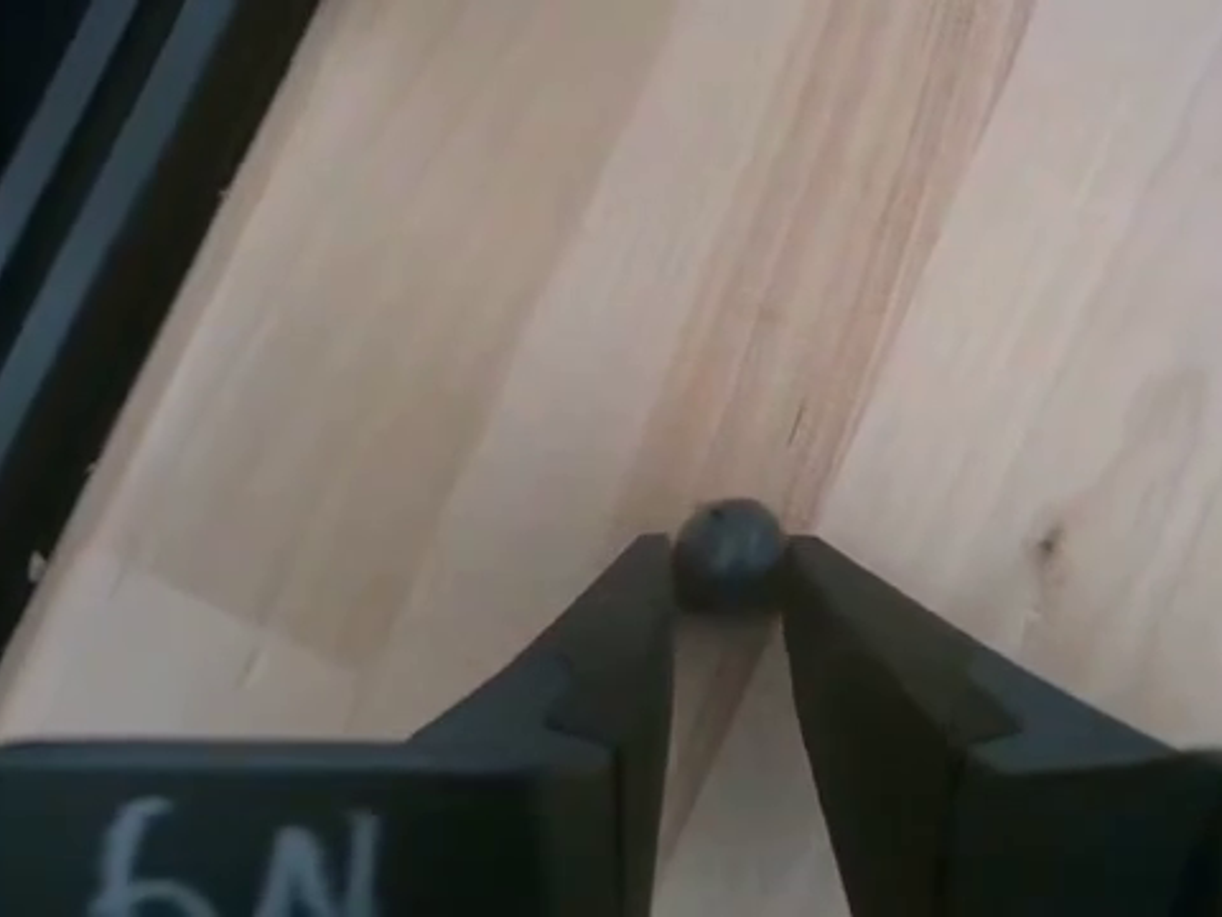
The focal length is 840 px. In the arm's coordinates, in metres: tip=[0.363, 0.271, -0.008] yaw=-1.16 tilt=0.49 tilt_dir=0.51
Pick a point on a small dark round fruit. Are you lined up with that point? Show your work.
Small dark round fruit: pixel (731, 554)
Spot straight below the gripper: (734, 603)
Gap right in the image ~ 0.000 m
Gap up in the image ~ 0.007 m
Image right, in the arm's axes = (cos(yaw), sin(yaw)) = (cos(-1.16), sin(-1.16)) = (0.399, -0.917)
Image up, in the arm's axes = (-sin(yaw), cos(yaw)) = (0.917, 0.399)
Move = gap right * image right + gap up * image up = 0.000 * (0.399, -0.917) + 0.007 * (0.917, 0.399) = (0.006, 0.003) m
Target = tip + move = (0.363, 0.271) + (0.006, 0.003) = (0.369, 0.274) m
Length of the move = sqrt(0.006**2 + 0.003**2) = 0.007 m
Lined up (within 0.02 m)? 0.007 < 0.02, so yes
